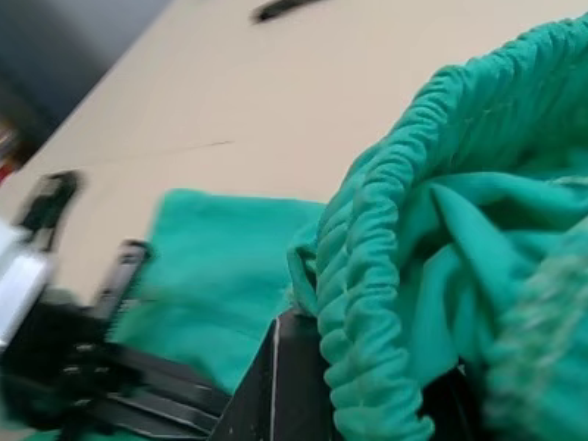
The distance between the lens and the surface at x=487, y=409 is 6.1 cm.
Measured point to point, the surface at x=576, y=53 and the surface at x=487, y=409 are 5.1 cm apart.
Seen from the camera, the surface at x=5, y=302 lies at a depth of 17.9 cm.
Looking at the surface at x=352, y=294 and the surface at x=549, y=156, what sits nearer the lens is the surface at x=352, y=294.
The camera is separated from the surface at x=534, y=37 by 7.9 cm.
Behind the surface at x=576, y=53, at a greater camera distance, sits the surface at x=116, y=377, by 14.2 cm.
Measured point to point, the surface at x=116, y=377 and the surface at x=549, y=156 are 18.4 cm apart.
